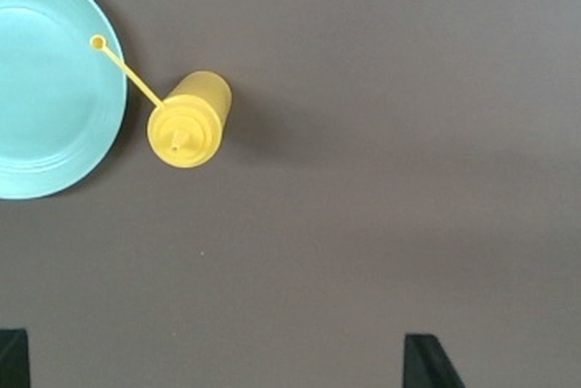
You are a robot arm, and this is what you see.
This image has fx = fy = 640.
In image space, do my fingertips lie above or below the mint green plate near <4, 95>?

below

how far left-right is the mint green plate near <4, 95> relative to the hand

left 207 millimetres

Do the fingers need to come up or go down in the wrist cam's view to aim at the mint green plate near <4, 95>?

up

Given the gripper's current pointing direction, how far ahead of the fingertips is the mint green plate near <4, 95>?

388 millimetres

